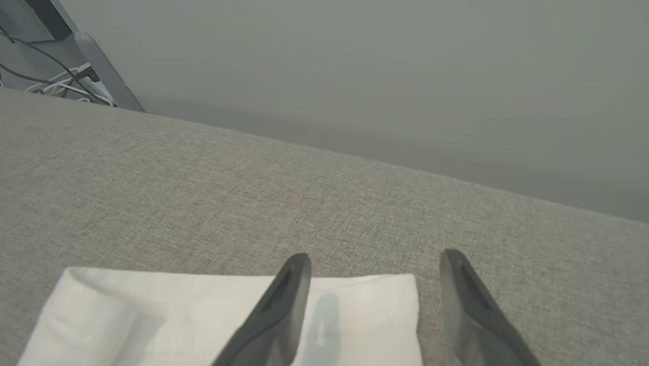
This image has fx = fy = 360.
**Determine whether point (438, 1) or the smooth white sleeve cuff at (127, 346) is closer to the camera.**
The smooth white sleeve cuff at (127, 346)

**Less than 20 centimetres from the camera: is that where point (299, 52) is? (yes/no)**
No

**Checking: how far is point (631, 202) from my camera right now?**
34.4 centimetres

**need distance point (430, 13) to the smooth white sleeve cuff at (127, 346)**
33.5 centimetres

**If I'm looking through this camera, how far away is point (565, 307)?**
12.8 centimetres

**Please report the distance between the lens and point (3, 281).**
17.6 centimetres

